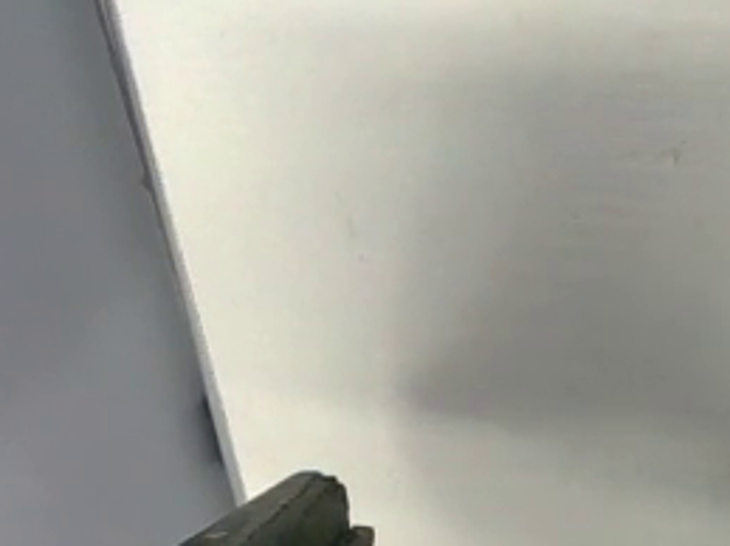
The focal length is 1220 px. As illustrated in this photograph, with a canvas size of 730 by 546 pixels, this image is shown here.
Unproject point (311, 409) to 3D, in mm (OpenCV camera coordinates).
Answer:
(-7, 20, 178)

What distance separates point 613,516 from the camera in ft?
0.52

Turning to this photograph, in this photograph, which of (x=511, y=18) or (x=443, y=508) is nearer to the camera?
(x=511, y=18)

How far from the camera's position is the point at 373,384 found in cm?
17.0

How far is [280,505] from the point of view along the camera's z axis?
0.432 ft

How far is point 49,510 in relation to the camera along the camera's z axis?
221 mm

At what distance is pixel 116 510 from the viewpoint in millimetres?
231

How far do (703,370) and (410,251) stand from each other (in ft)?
0.13

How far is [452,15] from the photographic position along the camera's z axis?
140 mm

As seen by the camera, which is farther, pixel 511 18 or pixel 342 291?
pixel 342 291

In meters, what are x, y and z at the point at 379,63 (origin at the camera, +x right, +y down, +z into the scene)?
(0.002, -0.024, 0.148)

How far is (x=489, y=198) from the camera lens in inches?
5.79

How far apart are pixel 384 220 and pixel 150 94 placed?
0.118 ft

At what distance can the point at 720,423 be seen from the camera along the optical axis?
143mm

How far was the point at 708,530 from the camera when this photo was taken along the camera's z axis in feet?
0.49

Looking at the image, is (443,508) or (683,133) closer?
(683,133)

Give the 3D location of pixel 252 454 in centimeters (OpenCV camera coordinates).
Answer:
(-1.6, 2.7, 18.9)

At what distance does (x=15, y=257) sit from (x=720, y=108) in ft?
0.41

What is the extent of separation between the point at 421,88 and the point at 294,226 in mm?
29

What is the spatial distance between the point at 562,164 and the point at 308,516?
1.91 inches
